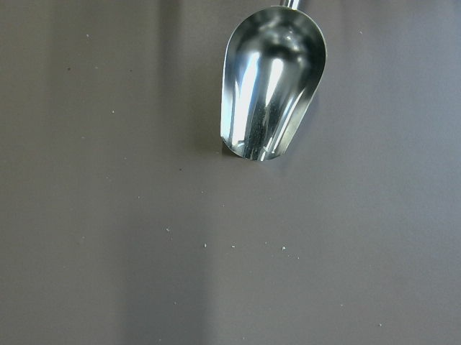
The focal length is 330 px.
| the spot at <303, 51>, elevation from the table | 1.2 in |
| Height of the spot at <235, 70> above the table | 1.2 in |
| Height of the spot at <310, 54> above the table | 1.3 in |
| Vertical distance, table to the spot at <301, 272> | 0.0 in |
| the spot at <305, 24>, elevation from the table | 1.7 in |
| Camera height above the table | 13.9 in |
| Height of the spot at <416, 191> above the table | 0.0 in |
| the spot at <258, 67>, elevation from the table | 0.8 in |
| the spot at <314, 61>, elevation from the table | 1.3 in |
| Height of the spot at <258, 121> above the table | 0.7 in |
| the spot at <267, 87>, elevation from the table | 0.8 in |
